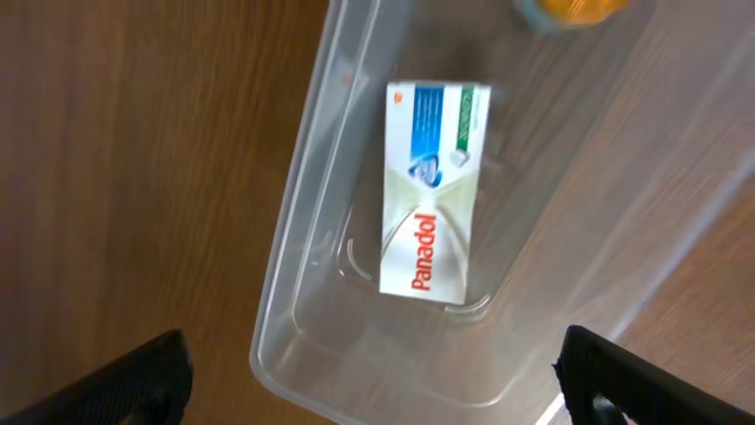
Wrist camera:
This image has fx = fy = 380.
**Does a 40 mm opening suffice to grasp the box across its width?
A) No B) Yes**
A) No

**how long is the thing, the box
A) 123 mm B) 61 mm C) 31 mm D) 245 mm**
A) 123 mm

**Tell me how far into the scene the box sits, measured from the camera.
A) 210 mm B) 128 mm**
A) 210 mm

